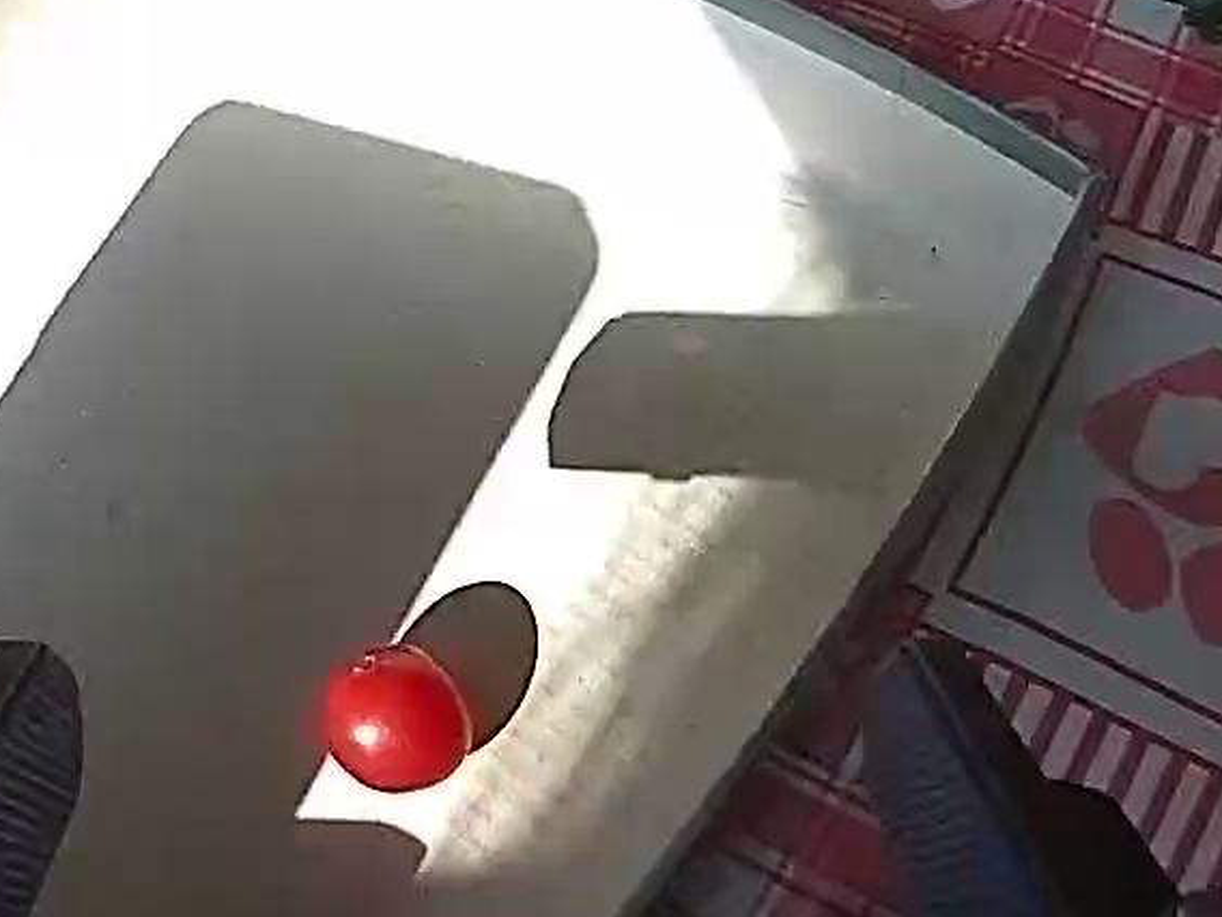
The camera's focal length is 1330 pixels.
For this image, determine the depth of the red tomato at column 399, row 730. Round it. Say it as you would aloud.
seven inches
